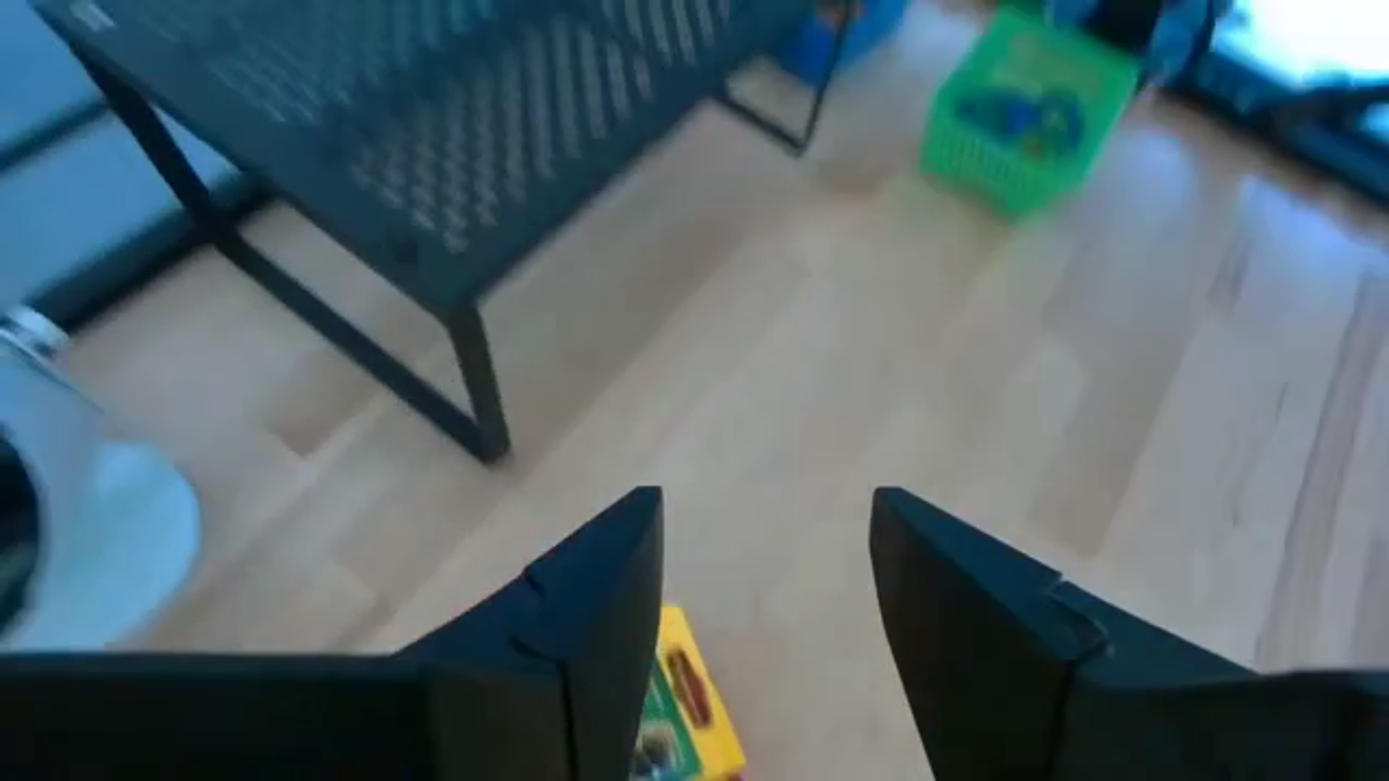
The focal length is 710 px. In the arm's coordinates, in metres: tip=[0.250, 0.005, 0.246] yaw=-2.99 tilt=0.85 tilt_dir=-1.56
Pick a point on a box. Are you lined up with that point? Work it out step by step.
Box: at (682, 712)
Spot straight below the gripper: (635, 691)
Offset right in the picture: about 0.015 m
Offset up in the picture: about -0.013 m
Picture right, in the arm's axes = (cos(yaw), sin(yaw)) = (cos(-2.99), sin(-2.99)) = (-0.989, -0.151)
Picture up, in the arm's axes = (-sin(yaw), cos(yaw)) = (0.151, -0.989)
Move = offset right * picture right + offset up * picture up = 0.015 * (-0.989, -0.151) + (-0.013) * (0.151, -0.989) = (-0.017, 0.011) m
New position = tip + move = (0.250, 0.005) + (-0.017, 0.011) = (0.233, 0.016) m
Distance to move = sqrt((-0.017)^2 + 0.011^2) = 0.02025 m
Lined up (within 0.02 m)? 0.02025 >= 0.02, so no
